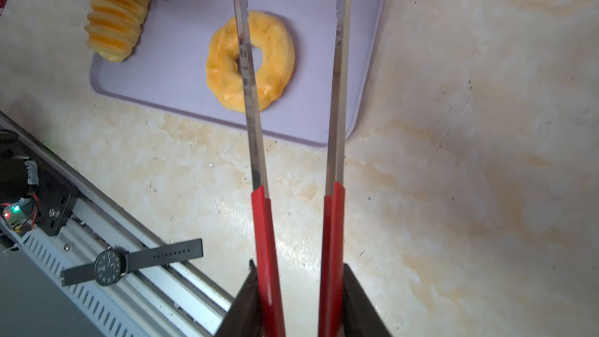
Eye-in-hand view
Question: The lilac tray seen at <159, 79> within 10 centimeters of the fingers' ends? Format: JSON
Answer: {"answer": false}

